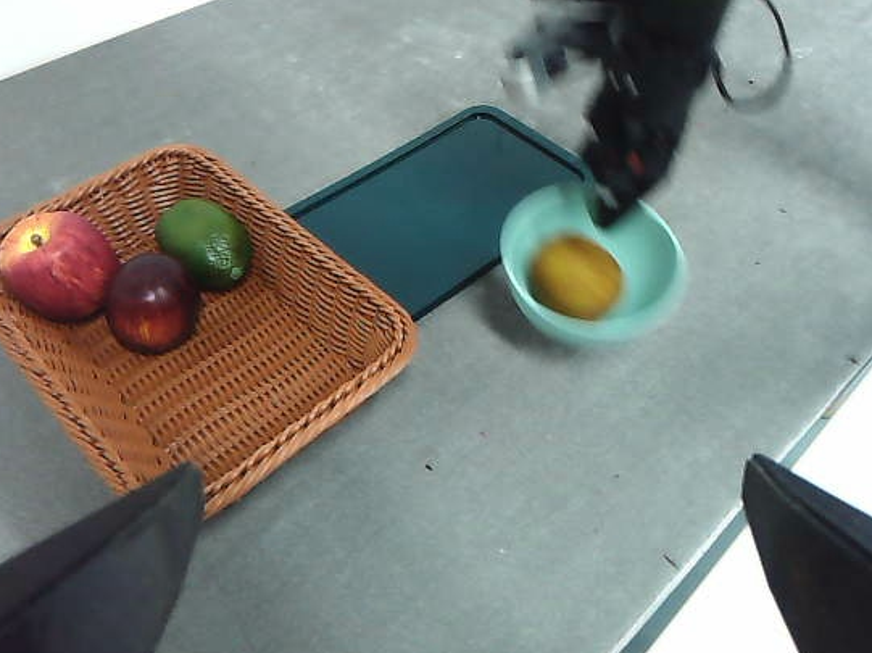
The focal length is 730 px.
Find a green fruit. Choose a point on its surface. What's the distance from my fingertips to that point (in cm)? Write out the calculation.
Where the fingertips would meet: pixel (482, 479), depth ≈ 12.3 cm
Green fruit: pixel (203, 242), depth ≈ 52.3 cm
Ahead = object depth - fingertip depth = 52.3 - 12.3 = 40.0 cm
Right of the fingertips ≈ -19.5 cm
Down from the fingertips ≈ -7.3 cm
Straight-line distance = √(ahead² + right² + down²) = √(40.0² + (-19.5)² + (-7.3)²) = 45.1 cm
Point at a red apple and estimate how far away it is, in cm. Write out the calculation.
Position in the image: (55, 265)
Opposite edges: (31, 310), (84, 218)
Span in pixels = √((84 - 31)² + (310 - 218)²) = 106 px
Physical span ≈ 7.2 cm
Distance from the camera = focal length × physical span / span in pixels = 730 × 7.2 / 106 = 49.6 cm
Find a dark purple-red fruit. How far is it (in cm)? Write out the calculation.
Position in the image: (152, 305)
Opposite edges: (152, 253), (152, 353)
Span in pixels = 353 - 253 = 100 px
Physical span ≈ 6.8 cm
Distance from the camera = focal length × physical span / span in pixels = 730 × 6.8 / 100 = 49.6 cm
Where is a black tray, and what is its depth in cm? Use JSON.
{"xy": [432, 205], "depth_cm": 63.9}
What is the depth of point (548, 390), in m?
0.518
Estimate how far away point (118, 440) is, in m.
0.432
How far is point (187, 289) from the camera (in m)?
0.503
